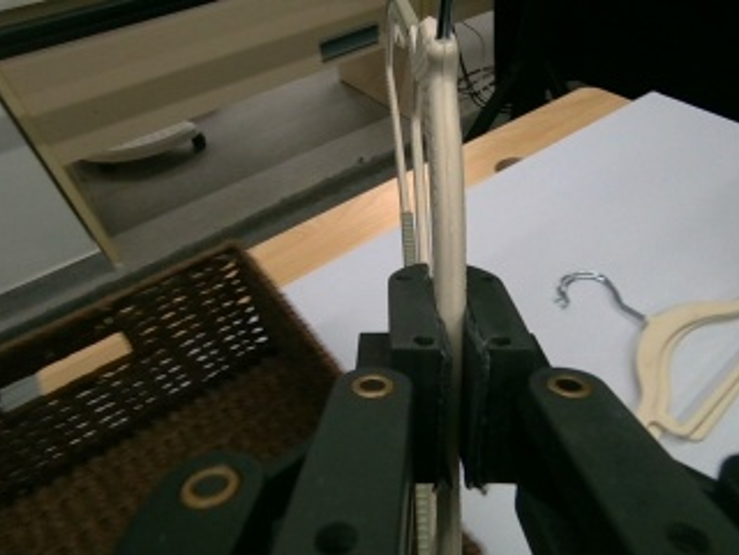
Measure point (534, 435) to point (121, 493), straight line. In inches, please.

roughly 14.0 inches

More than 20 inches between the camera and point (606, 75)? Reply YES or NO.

YES

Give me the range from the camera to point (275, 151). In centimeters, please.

roughly 181.5 centimeters

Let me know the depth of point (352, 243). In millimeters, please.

roughly 541 millimeters

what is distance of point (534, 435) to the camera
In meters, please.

roughly 0.070 meters

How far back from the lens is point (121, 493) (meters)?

roughly 0.344 meters

